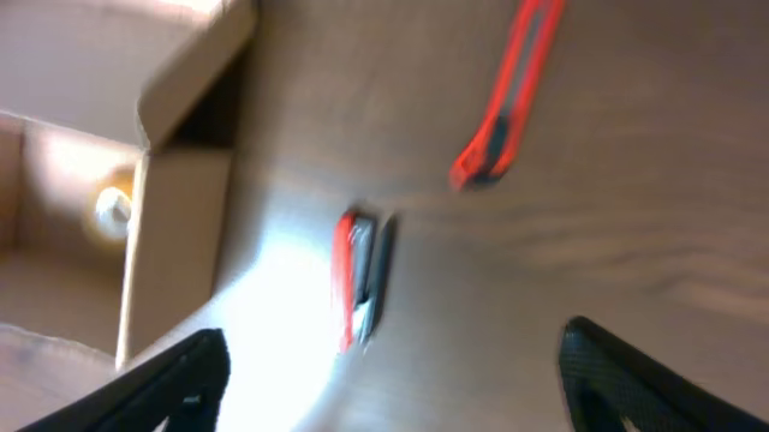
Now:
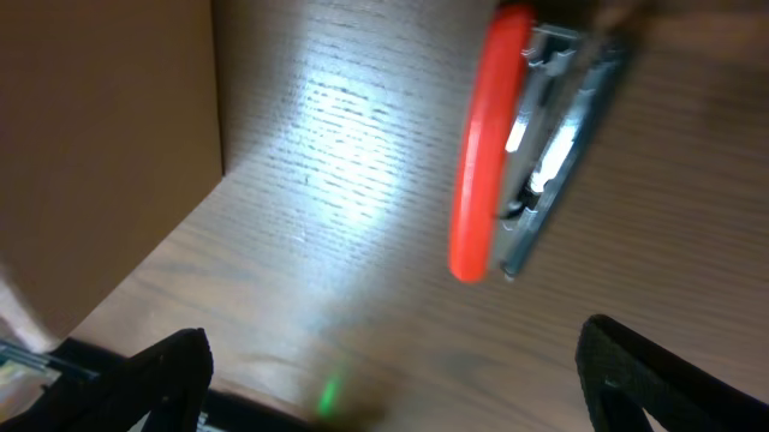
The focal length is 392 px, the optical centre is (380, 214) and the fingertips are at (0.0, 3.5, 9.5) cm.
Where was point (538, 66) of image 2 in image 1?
[355, 240]
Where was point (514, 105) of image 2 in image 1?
[349, 256]
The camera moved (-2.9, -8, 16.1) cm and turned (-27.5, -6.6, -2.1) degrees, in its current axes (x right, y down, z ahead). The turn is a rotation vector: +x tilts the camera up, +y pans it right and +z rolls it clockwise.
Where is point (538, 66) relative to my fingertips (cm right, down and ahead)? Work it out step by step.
In image 1: (355, 240)
Lens distortion: small
With the camera's turn undone = (355, 240) rotated by (27.5, 6.6, 2.1) degrees = (404, 42)
Disparity in x = 404 - 538 = -134 px
Pixels from centre = 404 - 380 = 24 px
Depth = (focal length * move right - pixels from centre * move ahead) / disparity = (392 * (-2.9) - 24 * 16.1) / (-134) = (-1136.8 - 386.4) / (-134) = -1523.2 / (-134) = 11.4 cm
Right of the camera = (x - centre x) * depth / focal length = (538 - 380) * 11.4 / 392 = 4.6 cm
Down from the camera = (y - centre y) * depth / focal length = (66 - 214) * 11.4 / 392 = -4.3 cm
From the fingertips = (right, down, depth) - fingertips = (4.6, -4.3, 11.4) - (0.0, 3.5, 9.5) = (4.6, -7.8, 1.9) cm
Between the fingers? no
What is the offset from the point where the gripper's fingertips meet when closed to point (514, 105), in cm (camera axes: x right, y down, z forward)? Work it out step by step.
In image 1: (349, 256)
Lens distortion: small
With the camera's turn undone = (349, 256) rotated by (27.5, 6.6, 2.1) degrees = (397, 60)
Disparity in x = 397 - 514 = -117 px
Pixels from centre = 397 - 380 = 17 px
Depth = (focal length * move right - pixels from centre * move ahead) / disparity = (392 * (-2.9) - 17 * 16.1) / (-117) = (-1136.8 - 273.7) / (-117) = -1410.5 / (-117) = 12.1 cm
Right of the camera = (x - centre x) * depth / focal length = (514 - 380) * 12.1 / 392 = 4.1 cm
Down from the camera = (y - centre y) * depth / focal length = (105 - 214) * 12.1 / 392 = -3.4 cm
From the fingertips = (right, down, depth) - fingertips = (4.1, -3.4, 12.1) - (0.0, 3.5, 9.5) = (4.1, -6.9, 2.6) cm
Between the fingers? no
